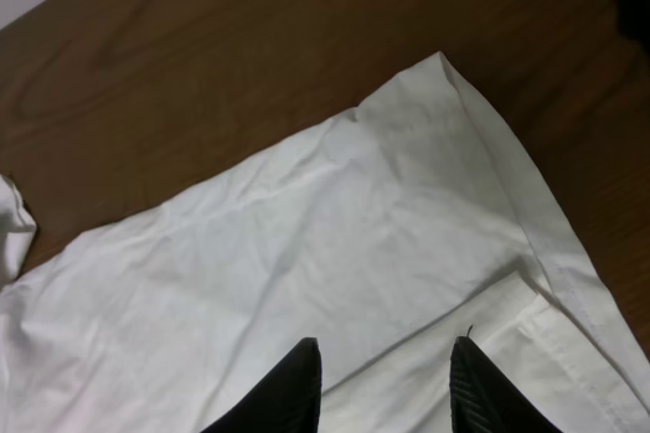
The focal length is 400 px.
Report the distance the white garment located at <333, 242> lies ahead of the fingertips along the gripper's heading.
16.9 cm.

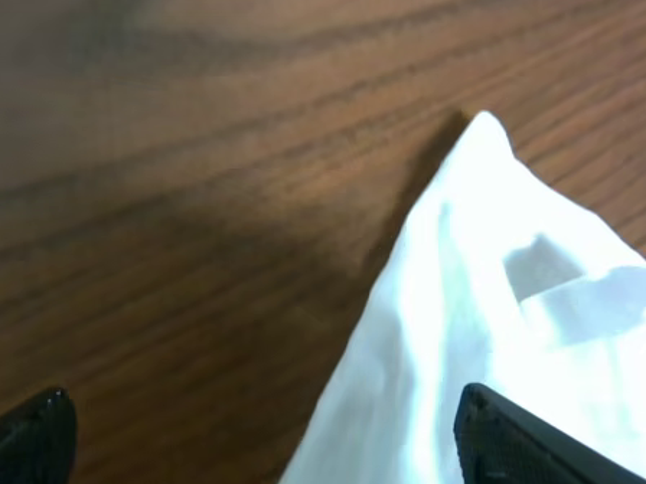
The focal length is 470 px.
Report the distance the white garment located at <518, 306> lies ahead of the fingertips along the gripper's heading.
3.2 cm.

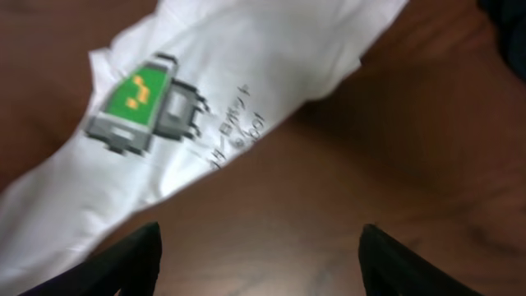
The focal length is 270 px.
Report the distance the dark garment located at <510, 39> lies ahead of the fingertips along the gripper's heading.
22.3 cm.

